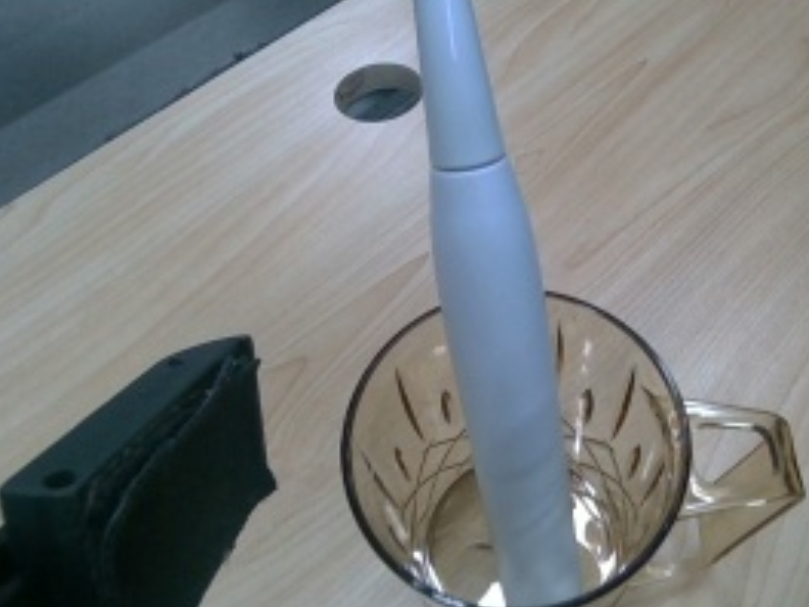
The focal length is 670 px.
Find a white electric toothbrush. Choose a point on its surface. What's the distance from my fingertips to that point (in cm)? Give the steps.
Where the fingertips would meet: pixel (544, 369), depth ≈ 11.4 cm
White electric toothbrush: pixel (488, 280), depth ≈ 13.8 cm
Forward = object depth - fingertip depth = 13.8 - 11.4 = 2.4 cm
Right of the fingertips ≈ -0.9 cm
Down from the fingertips ≈ -1.7 cm
Distance = sqrt(forward^2 + right^2 + down^2) = sqrt(2.4^2 + (-0.9)^2 + (-1.7)^2) = 3.1 cm
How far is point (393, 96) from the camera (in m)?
0.383
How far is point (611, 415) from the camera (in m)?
0.194
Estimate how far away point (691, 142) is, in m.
0.333
